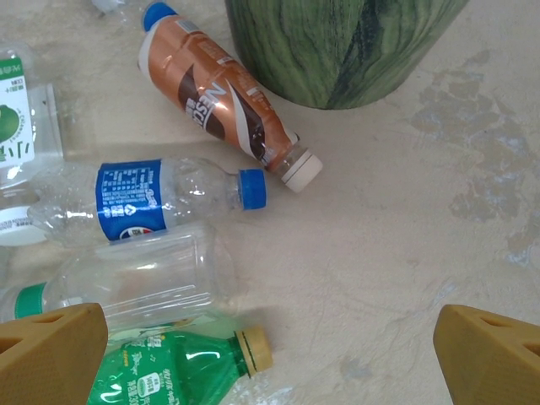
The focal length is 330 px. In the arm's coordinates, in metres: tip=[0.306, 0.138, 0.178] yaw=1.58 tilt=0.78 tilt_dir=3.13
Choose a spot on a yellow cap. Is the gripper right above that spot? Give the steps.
Yellow cap: pixel (255, 349)
Going straight down, the gripper lands at: (266, 311)
Offset right in the picture ≈ -0.007 m
Offset up in the picture ≈ -0.024 m
Picture right, in the arm's axes = (cos(yaw), sin(yaw)) = (cos(1.58), sin(1.58)) = (-0.009, 1.000)
Picture up, in the arm's axes = (-sin(yaw), cos(yaw)) = (-1.000, -0.009)
Move = offset right × picture right + offset up × picture up = -0.007 × (-0.009, 1.000) + (-0.024) × (-1.000, -0.009) = (0.024, -0.007) m
Target = tip + move = (0.306, 0.138) + (0.024, -0.007) = (0.330, 0.131) m
Length of the move = √(0.024² + (-0.007)²) = 0.025 m
Lined up (within 0.02 m)? 0.025 ≥ 0.02, so no
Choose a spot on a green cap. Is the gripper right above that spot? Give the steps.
Green cap: pixel (30, 300)
Going straight down, the gripper lands at: (266, 311)
Offset right in the picture ≈ -0.150 m
Offset up in the picture ≈ 0.006 m
Picture right, in the arm's axes = (cos(yaw), sin(yaw)) = (cos(1.58), sin(1.58)) = (-0.009, 1.000)
Picture up, in the arm's axes = (-sin(yaw), cos(yaw)) = (-1.000, -0.009)
Move = offset right × picture right + offset up × picture up = -0.150 × (-0.009, 1.000) + 0.006 × (-1.000, -0.009) = (-0.005, -0.150) m
Target = tip + move = (0.306, 0.138) + (-0.005, -0.150) = (0.301, -0.012) m
Length of the move = √((-0.005)² + (-0.150)²) = 0.150 m
Lined up (within 0.02 m)? 0.150 ≥ 0.02, so no
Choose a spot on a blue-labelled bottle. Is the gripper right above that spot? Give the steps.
Blue-labelled bottle: pixel (135, 199)
Going straight down, the gripper lands at: (266, 311)
Offset right in the picture ≈ -0.086 m
Offset up in the picture ≈ 0.070 m
Picture right, in the arm's axes = (cos(yaw), sin(yaw)) = (cos(1.58), sin(1.58)) = (-0.009, 1.000)
Picture up, in the arm's axes = (-sin(yaw), cos(yaw)) = (-1.000, -0.009)
Move = offset right × picture right + offset up × picture up = -0.086 × (-0.009, 1.000) + 0.070 × (-1.000, -0.009) = (-0.069, -0.087) m
Target = tip + move = (0.306, 0.138) + (-0.069, -0.087) = (0.237, 0.051) m
Length of the move = √((-0.069)² + (-0.087)²) = 0.111 m
Lined up (within 0.02 m)? 0.111 ≥ 0.02, so no
